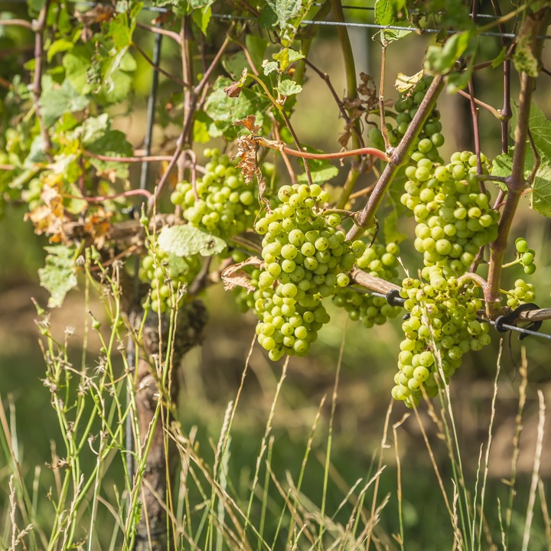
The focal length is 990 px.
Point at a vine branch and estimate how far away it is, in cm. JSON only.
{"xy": [396, 161], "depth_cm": 85.2}
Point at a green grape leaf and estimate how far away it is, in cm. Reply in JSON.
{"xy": [189, 241], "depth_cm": 98.2}
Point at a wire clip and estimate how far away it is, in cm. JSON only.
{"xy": [514, 317], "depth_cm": 86.9}
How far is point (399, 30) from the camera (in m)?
0.88
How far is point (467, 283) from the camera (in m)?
0.88
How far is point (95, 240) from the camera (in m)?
1.11
